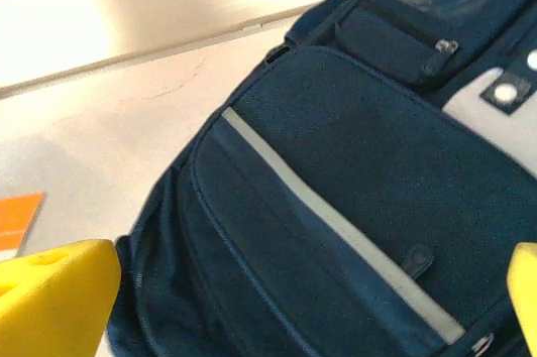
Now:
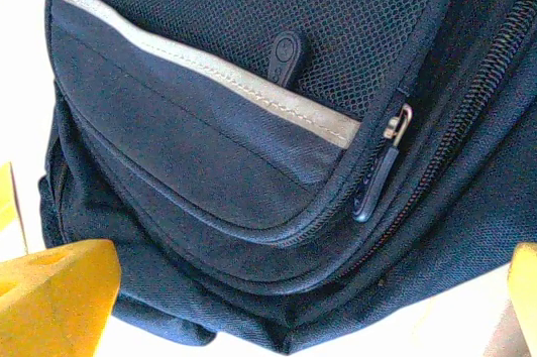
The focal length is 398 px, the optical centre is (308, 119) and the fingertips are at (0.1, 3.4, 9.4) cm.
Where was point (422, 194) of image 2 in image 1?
out of view
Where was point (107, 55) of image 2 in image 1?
[252, 180]
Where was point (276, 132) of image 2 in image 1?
[395, 309]
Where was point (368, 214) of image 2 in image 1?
out of view
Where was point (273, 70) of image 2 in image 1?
[406, 264]
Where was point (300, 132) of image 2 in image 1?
[416, 318]
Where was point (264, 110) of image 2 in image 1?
[391, 290]
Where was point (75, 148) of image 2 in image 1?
[172, 230]
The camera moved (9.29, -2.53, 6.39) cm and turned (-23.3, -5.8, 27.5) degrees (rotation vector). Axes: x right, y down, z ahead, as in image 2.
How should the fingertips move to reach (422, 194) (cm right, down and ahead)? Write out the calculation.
In image 1: out of view, so can't triangulate
Depth ~ 13.2 cm
Right of the camera = (x - centre x) * depth / focal length = (422 - 308) * 13.2 / 398 = 3.8 cm
Down from the camera = (y - centre y) * depth / focal length = (194 - 119) * 13.2 / 398 = 2.5 cm
Offset = (right, down, depth) - fingertips = (3.8, 2.5, 13.2) - (0.1, 3.4, 9.4) = (3.7, -0.9, 3.8) cm
Between the fingers? no
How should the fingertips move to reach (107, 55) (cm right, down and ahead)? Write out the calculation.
In image 1: (252, 180)
Lens distortion: small
Without the rotation = (252, 180) rotated by (23.3, 5.8, -27.5) degrees = (287, 32)
Parallax in x = 287 - 107 = 180 px
Pixels from centre = 287 - 308 = -21 px
Depth = (focal length * move right - pixels from centre * move ahead) / parallax = (398 * 9.29 - (-21) * 6.39) / 180 = (3697.42 - (-134.19)) / 180 = 3831.61 / 180 = 21.3 cm
Right of the camera = (x - centre x) * depth / focal length = (107 - 308) * 21.3 / 398 = -10.8 cm
Down from the camera = (y - centre y) * depth / focal length = (55 - 119) * 21.3 / 398 = -3.4 cm
Offset = (right, down, depth) - fingertips = (-10.8, -3.4, 21.3) - (0.1, 3.4, 9.4) = (-10.9, -6.8, 11.9) cm
Between the fingers? no
